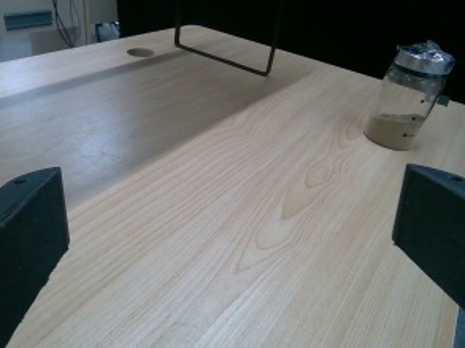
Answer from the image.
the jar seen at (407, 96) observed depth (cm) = 41
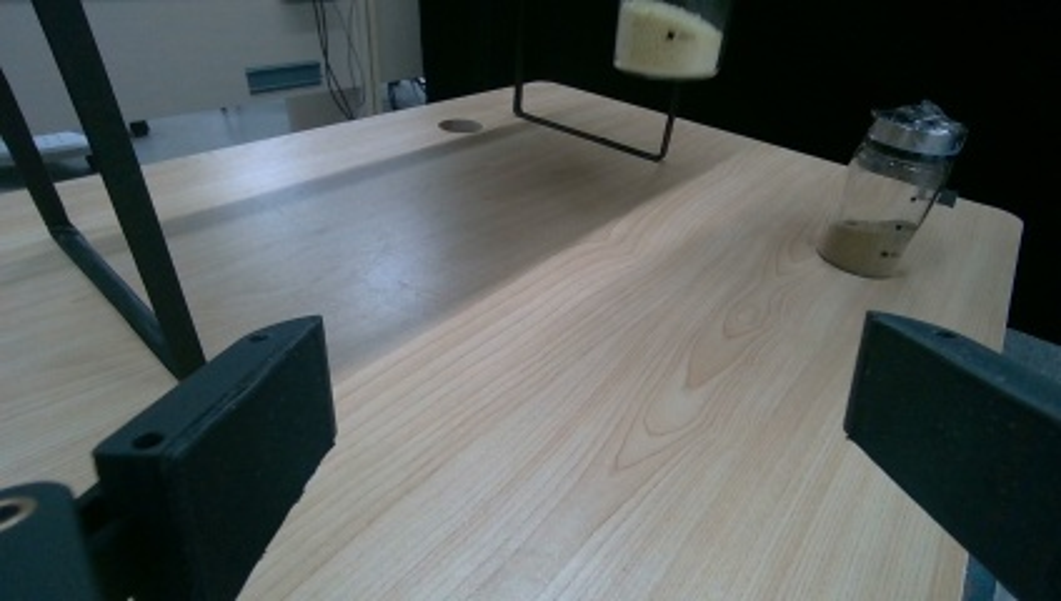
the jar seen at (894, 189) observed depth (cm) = 40
